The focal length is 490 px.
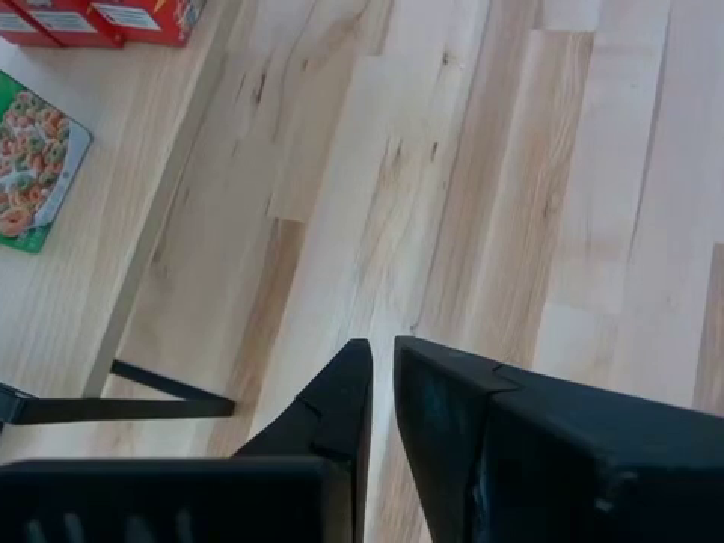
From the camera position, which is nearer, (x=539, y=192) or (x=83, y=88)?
(x=83, y=88)

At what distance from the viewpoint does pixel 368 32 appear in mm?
411

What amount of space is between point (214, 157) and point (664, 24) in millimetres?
353

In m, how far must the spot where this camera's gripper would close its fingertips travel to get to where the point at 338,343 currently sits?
0.243

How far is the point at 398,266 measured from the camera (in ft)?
1.158

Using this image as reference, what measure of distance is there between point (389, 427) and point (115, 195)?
220 millimetres

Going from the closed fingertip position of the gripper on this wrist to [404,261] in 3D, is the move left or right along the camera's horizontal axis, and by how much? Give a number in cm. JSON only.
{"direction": "right", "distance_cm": 2.6}

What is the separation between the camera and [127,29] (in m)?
0.254

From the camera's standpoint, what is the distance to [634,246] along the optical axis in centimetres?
31.8

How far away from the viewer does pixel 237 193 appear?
1.323 feet

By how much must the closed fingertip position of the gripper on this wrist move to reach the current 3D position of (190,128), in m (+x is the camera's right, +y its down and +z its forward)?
(-0.094, -0.095, 0.142)

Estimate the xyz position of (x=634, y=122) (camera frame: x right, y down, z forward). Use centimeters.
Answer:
(18.2, -10.0, 33.8)

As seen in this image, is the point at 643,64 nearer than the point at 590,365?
No

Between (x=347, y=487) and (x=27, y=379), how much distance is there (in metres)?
0.242

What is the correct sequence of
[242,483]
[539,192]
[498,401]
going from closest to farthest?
1. [242,483]
2. [498,401]
3. [539,192]

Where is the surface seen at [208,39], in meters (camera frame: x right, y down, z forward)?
(-0.082, -0.123, 0.254)

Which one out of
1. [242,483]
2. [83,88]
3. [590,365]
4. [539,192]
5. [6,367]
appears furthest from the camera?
[539,192]

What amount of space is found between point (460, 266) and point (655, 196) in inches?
5.10

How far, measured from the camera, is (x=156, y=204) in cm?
23.8

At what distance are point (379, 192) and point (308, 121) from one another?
0.304 feet

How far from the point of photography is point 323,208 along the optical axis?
38.0cm

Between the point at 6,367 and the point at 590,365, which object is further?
the point at 590,365

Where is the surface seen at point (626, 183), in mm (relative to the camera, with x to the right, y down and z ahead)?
(173, -58, 329)

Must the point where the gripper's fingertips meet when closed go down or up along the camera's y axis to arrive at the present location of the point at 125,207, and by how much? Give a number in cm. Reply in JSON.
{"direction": "up", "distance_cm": 5.2}

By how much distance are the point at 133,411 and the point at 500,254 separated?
0.247m

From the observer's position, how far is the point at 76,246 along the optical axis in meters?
0.239

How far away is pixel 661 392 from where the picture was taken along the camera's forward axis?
294 millimetres
